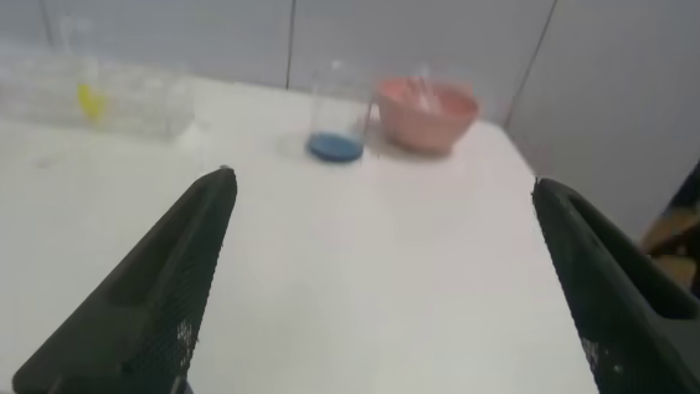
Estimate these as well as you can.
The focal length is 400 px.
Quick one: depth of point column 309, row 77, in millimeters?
About 702 mm

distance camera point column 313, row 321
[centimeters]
About 30.0 cm

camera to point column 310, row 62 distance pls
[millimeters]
About 688 mm

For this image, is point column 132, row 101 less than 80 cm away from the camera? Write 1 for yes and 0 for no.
1

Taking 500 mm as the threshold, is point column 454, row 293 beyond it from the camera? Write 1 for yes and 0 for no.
0

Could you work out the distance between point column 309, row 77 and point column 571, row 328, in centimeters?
About 54.9 cm

